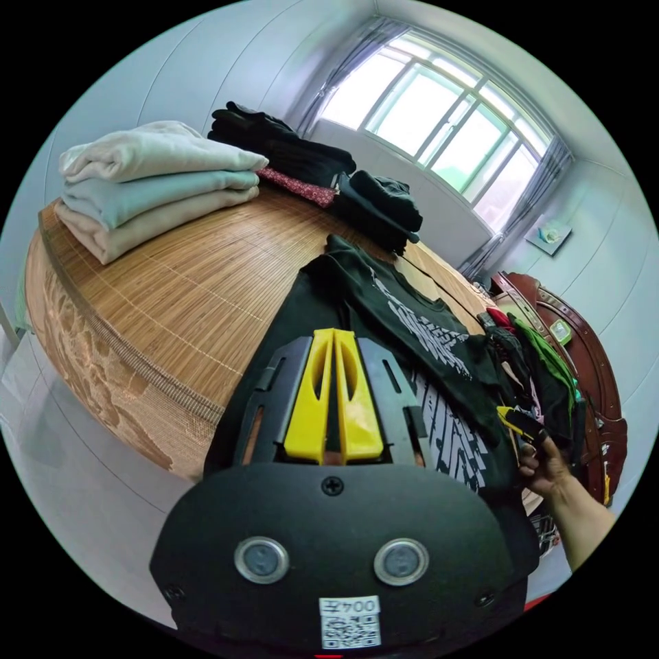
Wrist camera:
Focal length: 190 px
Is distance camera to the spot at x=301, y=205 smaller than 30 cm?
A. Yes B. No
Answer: B
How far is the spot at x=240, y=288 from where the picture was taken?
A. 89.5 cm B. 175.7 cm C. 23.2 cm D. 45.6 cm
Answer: C
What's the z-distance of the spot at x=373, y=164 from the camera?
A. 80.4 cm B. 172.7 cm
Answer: B
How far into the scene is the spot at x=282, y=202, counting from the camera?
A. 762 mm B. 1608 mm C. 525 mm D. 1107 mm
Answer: C
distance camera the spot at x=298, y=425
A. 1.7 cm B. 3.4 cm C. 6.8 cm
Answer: C
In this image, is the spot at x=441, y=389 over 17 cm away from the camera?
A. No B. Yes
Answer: B
